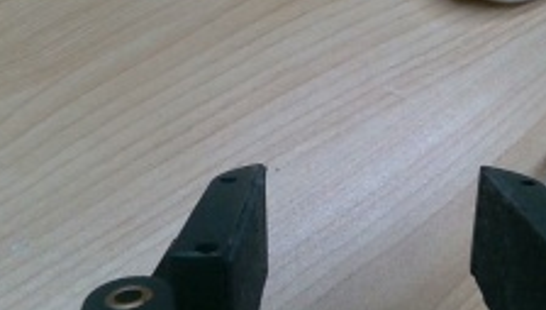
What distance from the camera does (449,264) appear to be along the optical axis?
0.14 m

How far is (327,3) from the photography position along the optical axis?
211 millimetres

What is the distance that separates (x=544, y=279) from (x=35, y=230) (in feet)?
0.46

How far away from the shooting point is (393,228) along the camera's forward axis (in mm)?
153

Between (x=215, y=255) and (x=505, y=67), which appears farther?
(x=505, y=67)

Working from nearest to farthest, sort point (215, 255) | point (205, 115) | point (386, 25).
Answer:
point (215, 255) → point (205, 115) → point (386, 25)

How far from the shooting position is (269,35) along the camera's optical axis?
20.2 cm

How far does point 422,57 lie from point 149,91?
98 mm

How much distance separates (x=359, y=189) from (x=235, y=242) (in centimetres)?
8.9

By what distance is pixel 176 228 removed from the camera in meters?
0.16

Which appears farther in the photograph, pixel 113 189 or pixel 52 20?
pixel 52 20

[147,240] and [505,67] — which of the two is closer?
[147,240]

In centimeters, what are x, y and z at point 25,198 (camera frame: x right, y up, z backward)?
(-7.4, -1.4, -16.7)

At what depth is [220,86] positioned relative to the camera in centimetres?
18.8

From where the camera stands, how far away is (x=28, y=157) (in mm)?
175

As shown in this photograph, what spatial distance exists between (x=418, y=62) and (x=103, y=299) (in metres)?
0.15

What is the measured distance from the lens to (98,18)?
0.21m

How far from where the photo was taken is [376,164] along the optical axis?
16.6cm

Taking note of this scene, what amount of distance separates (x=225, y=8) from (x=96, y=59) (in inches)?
2.05

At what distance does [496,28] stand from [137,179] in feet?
0.47

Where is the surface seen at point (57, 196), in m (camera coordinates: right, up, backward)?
(-0.065, -0.013, -0.166)

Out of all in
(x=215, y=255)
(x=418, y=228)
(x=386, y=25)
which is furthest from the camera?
(x=386, y=25)

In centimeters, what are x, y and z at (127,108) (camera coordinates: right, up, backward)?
(-4.8, 1.5, -18.5)
